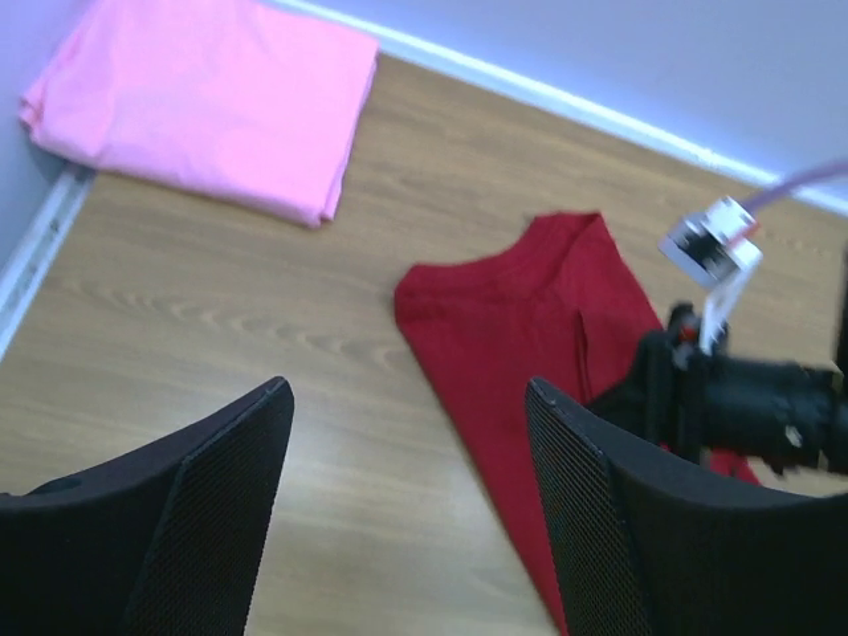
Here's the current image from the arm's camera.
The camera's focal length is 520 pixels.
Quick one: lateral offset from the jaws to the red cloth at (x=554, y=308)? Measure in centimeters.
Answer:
Something like 11.9 cm right.
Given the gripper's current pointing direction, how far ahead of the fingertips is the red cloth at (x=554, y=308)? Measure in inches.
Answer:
Around 8.8 in forward.
